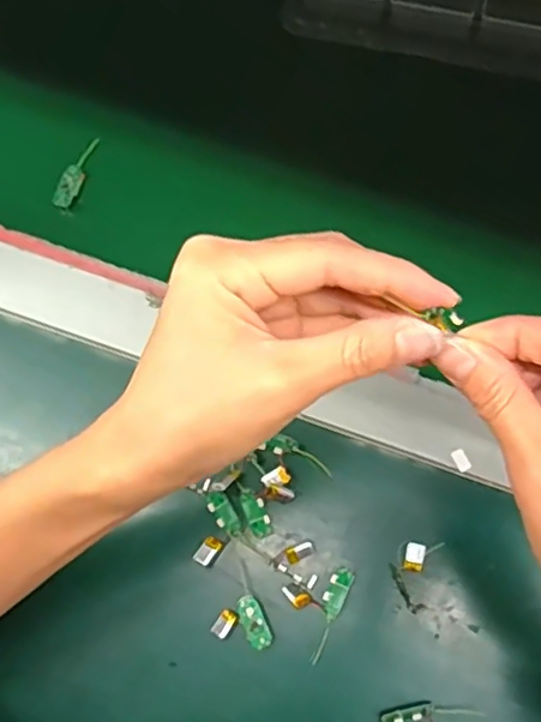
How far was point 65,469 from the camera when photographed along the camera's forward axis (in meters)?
0.256

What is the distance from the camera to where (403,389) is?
0.399 m

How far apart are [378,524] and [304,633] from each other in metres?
0.071

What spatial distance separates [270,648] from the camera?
36.1 centimetres

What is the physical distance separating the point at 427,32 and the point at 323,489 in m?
0.301

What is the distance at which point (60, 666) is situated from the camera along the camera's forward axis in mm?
378

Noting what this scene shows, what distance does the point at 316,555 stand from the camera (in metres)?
0.373

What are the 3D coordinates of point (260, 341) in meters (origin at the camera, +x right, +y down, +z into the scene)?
(-0.003, -0.006, 0.234)

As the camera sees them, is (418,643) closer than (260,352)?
No

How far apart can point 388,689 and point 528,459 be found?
7.56 inches

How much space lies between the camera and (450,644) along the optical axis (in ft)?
1.154

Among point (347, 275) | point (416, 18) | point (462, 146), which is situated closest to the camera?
point (347, 275)

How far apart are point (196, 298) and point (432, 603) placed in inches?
8.90

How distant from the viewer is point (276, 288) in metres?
0.233

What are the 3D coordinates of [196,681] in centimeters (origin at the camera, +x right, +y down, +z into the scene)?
(-4.0, 17.2, 36.2)

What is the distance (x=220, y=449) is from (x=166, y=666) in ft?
0.630

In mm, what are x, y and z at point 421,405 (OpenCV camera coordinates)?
(88, 27, 396)

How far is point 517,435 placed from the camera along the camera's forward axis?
0.724ft

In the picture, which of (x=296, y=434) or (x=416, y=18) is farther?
(x=416, y=18)

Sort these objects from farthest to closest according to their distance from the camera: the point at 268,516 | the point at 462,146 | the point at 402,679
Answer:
the point at 462,146 > the point at 268,516 > the point at 402,679

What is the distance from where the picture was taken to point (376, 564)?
367 millimetres

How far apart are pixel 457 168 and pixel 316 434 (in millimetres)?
267
